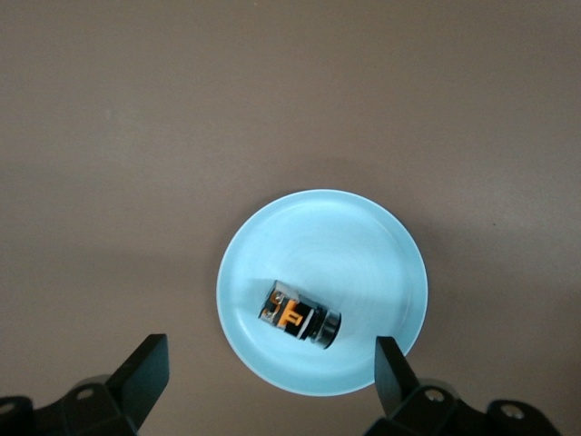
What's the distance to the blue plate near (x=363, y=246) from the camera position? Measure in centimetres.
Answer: 32.2 cm
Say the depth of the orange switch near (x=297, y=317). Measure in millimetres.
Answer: 295 mm
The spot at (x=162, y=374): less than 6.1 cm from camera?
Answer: No
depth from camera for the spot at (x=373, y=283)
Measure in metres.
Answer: 0.325 m
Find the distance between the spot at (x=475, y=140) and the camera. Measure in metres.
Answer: 0.321 m
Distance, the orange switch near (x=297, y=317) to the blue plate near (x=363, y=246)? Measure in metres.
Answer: 0.088 m
